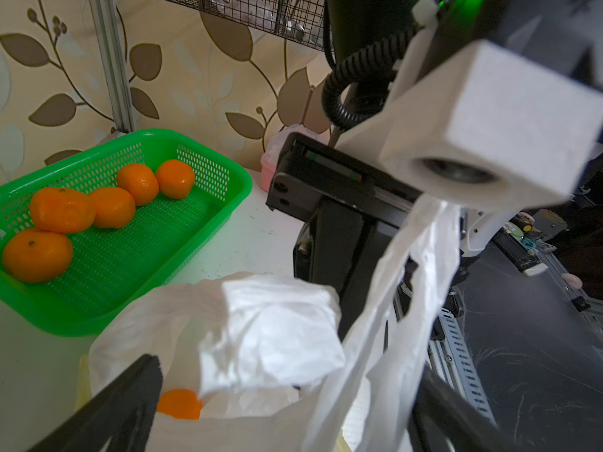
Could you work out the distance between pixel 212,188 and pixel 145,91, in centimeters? 34.2 cm.
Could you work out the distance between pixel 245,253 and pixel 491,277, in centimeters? 60.0 cm.
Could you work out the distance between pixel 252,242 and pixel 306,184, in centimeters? 40.5 cm.
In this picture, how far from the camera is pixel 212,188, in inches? 21.1 in.
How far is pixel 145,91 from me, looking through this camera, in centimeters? 62.4 cm.
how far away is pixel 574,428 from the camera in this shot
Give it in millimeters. 457 mm.
